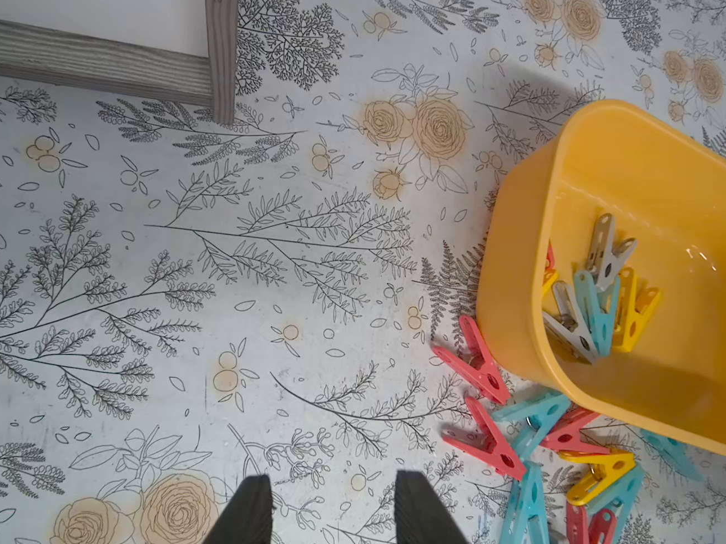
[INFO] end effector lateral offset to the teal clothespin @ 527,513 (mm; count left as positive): -124
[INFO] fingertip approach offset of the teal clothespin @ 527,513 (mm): 80
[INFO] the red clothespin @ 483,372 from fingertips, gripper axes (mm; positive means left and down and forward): -96, 65, 116
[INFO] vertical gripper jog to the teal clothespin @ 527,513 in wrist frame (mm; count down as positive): 138
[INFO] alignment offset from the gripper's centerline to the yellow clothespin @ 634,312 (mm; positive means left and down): -220, 55
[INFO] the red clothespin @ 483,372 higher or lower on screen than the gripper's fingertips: higher
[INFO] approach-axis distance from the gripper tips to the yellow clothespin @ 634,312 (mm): 164
